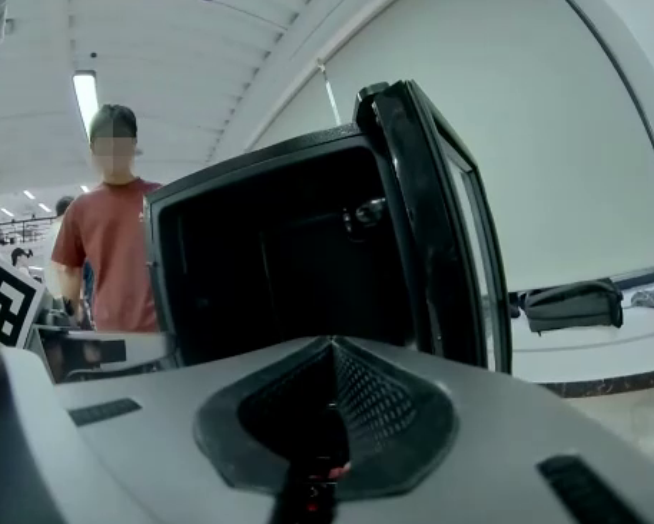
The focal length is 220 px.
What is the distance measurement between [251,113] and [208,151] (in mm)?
1277

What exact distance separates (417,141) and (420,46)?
1.49 metres

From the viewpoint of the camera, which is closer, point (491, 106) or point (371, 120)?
point (371, 120)

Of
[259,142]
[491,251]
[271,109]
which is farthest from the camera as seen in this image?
[259,142]

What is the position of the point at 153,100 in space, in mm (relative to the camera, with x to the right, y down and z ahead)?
(-1941, -1703, 1611)

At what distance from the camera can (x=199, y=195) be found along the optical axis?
0.25m

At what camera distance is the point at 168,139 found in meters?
2.32

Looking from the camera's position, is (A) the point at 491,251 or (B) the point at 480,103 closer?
(A) the point at 491,251

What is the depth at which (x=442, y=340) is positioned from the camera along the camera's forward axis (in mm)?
178

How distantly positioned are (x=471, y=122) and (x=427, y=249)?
118.0cm

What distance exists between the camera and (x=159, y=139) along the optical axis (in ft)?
7.36

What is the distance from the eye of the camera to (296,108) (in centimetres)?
181.0

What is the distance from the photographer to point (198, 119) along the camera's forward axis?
216.2cm

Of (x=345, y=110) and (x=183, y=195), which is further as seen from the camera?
(x=345, y=110)

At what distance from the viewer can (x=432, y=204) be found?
16.1cm

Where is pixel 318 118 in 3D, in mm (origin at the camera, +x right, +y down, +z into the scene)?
(-79, -1244, 1632)

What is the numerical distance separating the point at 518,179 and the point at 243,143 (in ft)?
9.46

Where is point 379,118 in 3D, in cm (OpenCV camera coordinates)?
(5.0, -13.4, 17.3)

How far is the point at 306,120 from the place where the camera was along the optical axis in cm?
174.0

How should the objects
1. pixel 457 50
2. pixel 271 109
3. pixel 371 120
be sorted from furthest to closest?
pixel 271 109
pixel 457 50
pixel 371 120

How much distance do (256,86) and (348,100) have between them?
1.21 m

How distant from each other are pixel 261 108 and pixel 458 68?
1999mm

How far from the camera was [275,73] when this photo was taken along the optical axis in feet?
5.30
